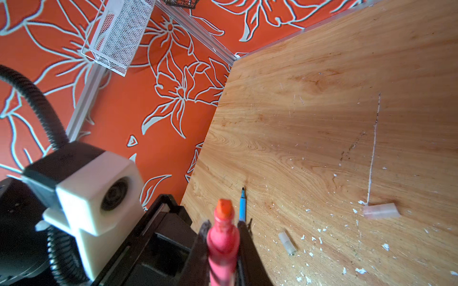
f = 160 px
Query: Distance of the blue pen at (242, 205) from the gripper fingertips?
Result: 12.8in
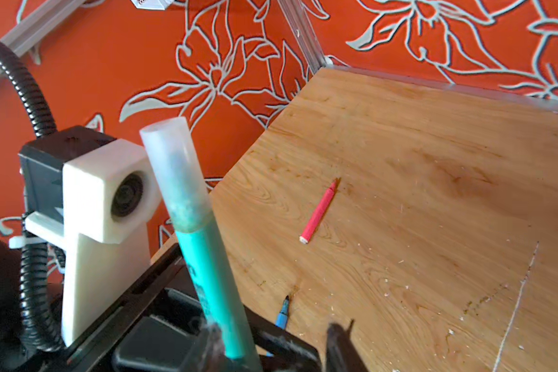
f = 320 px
Query: Distance of the translucent pen cap at (170, 163) from the gripper fingertips?
Result: 2.4in
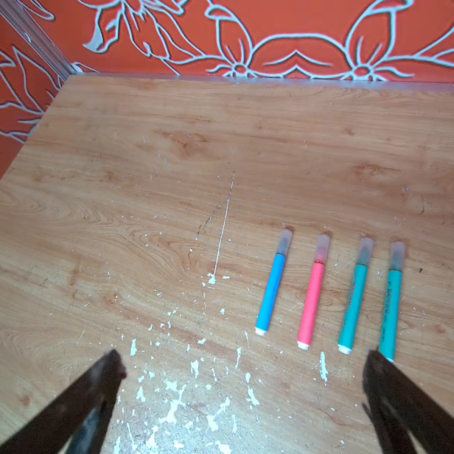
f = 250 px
Query: Distance of the translucent greyish pen cap at (285, 241) from the gripper fingertips?
Result: 10.8in
